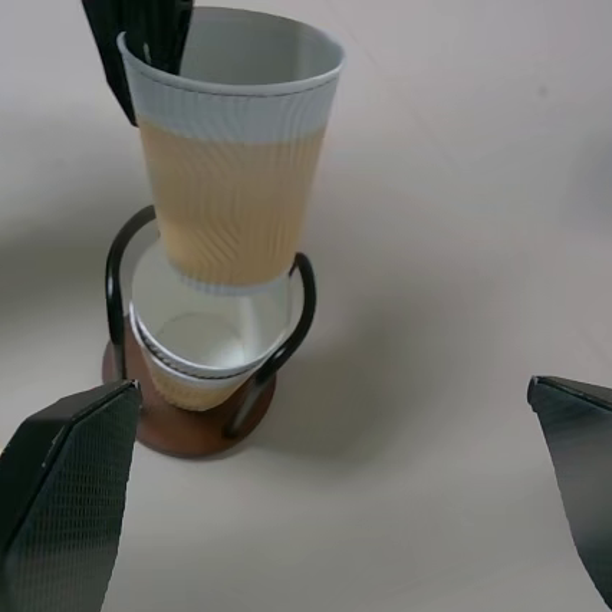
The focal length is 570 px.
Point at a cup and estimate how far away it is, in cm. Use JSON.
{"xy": [230, 125], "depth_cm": 16.2}
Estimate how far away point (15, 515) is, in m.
0.060
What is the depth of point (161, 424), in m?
0.338
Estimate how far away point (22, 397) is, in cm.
33.5
